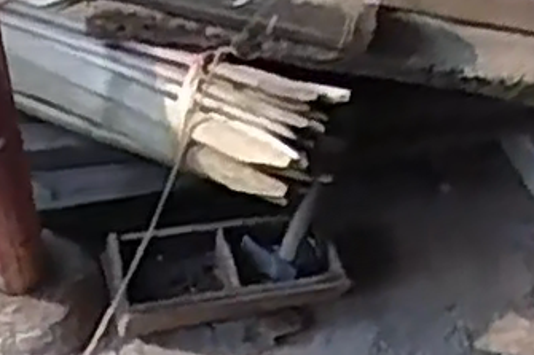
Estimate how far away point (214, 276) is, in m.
1.329
